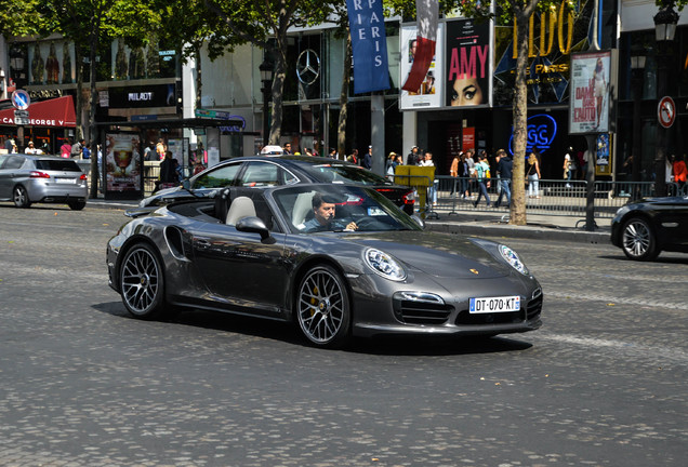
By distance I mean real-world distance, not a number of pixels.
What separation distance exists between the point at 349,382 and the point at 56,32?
57477 millimetres

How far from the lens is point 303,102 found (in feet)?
145

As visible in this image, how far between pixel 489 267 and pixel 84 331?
3289 millimetres

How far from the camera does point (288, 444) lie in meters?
4.84

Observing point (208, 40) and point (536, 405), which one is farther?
point (208, 40)

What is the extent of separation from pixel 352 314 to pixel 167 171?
23.8 metres

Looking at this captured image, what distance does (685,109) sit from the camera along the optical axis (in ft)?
104

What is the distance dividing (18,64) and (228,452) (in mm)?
34344

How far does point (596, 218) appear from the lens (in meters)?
24.2

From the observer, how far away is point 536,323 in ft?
24.9

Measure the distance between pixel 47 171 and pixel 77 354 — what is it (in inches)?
882

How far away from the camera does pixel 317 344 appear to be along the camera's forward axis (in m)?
7.52

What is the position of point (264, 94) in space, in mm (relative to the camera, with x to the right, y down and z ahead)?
(-2488, -4350, 32312)

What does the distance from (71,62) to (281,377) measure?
56023 millimetres

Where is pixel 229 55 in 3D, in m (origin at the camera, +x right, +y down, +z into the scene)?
(-5.35, -8.34, 48.41)

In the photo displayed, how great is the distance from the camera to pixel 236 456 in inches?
183

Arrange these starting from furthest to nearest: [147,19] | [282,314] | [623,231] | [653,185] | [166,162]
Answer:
[147,19], [166,162], [653,185], [623,231], [282,314]

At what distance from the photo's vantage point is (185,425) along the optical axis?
522 cm

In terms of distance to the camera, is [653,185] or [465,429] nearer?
[465,429]

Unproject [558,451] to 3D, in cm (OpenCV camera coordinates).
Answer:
(99, 100, 474)

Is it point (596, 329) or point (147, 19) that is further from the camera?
point (147, 19)

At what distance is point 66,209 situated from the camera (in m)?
29.9

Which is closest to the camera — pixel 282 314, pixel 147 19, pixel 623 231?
pixel 282 314
